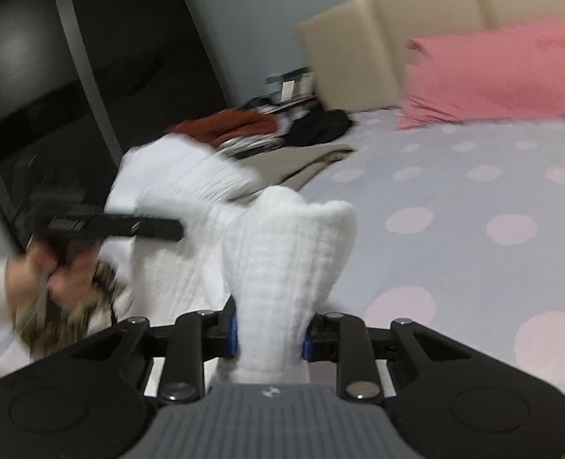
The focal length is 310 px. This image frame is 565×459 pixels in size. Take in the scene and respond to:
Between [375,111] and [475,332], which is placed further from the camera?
[375,111]

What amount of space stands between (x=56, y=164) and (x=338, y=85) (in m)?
1.59

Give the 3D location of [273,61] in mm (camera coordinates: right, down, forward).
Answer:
(-46, -1029, 1743)

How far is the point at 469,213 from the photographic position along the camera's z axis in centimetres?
32.8

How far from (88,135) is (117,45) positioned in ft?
2.00

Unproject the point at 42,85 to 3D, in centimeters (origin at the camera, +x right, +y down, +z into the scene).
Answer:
(-137.3, -82.7, 127.7)

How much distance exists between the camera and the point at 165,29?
165.8 cm

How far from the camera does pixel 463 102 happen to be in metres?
0.77

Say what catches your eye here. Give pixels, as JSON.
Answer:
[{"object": "white garment", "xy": [290, 252]}]

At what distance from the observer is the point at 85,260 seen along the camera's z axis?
281 millimetres

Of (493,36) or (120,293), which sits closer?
(120,293)

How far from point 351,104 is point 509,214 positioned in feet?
4.34

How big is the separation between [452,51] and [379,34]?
441 millimetres

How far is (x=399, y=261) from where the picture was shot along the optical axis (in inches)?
12.05

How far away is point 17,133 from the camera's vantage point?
1241 mm

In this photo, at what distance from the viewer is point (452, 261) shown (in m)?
0.27

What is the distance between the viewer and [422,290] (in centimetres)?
25.4
